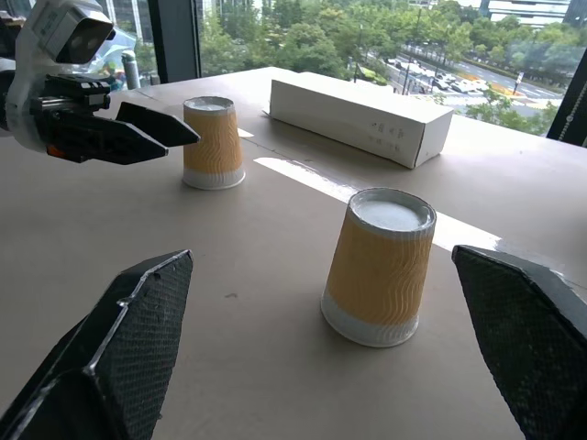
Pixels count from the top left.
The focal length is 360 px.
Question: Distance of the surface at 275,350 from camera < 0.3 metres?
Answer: Yes

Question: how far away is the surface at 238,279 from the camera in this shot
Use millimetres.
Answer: The camera is 284 millimetres from the surface at 238,279.

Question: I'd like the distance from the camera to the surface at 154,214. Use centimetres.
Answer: Approximately 35.5 centimetres.

